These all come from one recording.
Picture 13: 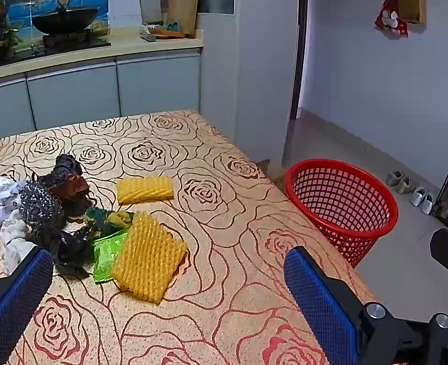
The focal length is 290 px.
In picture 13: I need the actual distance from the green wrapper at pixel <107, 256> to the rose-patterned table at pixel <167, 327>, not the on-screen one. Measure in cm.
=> 9.5 cm
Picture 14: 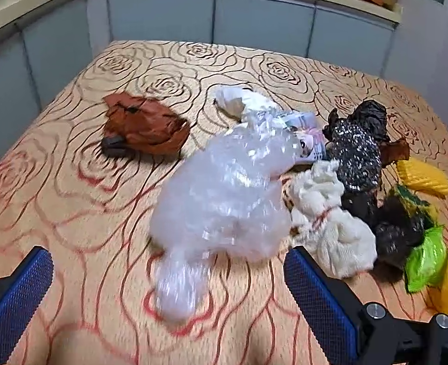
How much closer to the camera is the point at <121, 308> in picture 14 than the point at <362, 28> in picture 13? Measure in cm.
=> 161.8 cm
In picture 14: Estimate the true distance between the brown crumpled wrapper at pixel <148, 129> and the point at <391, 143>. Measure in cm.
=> 21.1 cm
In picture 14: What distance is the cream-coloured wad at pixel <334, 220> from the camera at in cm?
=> 18.8 cm
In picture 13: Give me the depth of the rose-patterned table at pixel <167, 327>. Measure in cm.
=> 23.1 cm
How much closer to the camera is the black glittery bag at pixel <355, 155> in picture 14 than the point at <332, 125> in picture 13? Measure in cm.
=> 213.5 cm
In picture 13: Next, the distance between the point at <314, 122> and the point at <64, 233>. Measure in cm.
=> 253.1 cm
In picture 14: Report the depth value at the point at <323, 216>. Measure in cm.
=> 19.5 cm
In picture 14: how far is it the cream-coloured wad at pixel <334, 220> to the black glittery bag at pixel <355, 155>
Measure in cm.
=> 5.9 cm
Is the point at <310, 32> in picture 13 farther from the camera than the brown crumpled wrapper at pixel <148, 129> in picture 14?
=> yes
